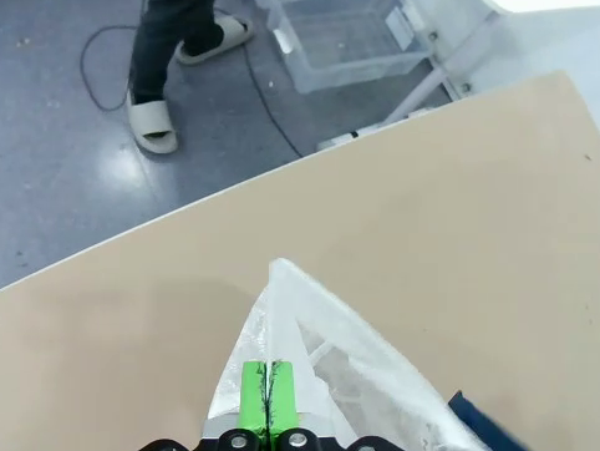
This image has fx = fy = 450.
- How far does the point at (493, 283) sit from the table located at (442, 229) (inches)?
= 3.4
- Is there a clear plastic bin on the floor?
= Yes, a clear plastic bin is on the floor near the top of the photo.
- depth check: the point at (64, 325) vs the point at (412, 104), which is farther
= point at (412, 104)
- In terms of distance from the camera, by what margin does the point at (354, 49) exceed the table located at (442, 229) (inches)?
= 44.8
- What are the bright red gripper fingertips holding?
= The fingertips are actually bright green, and they are holding a thin white, partly see-through material.
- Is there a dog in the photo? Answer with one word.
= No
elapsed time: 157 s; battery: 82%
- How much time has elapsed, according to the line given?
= The elapsed time is 157 s.
